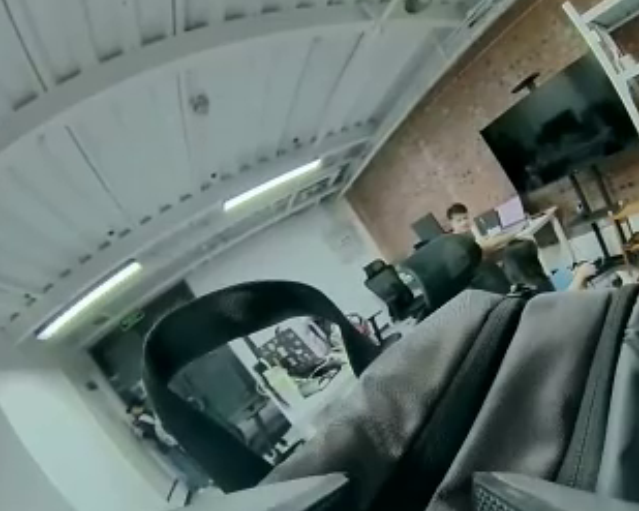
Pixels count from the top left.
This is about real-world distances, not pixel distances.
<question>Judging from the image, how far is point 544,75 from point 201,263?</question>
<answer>4.91 metres</answer>
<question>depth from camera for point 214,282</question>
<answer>4.89 metres</answer>
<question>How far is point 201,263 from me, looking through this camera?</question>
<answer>4.97 metres</answer>
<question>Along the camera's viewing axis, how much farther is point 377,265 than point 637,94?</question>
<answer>2.54 metres</answer>
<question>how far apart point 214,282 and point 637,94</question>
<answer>5.37 metres</answer>
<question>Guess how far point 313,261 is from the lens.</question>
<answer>5.17 metres</answer>
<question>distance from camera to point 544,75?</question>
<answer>2.24 metres</answer>
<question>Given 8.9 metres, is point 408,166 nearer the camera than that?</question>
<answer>Yes</answer>
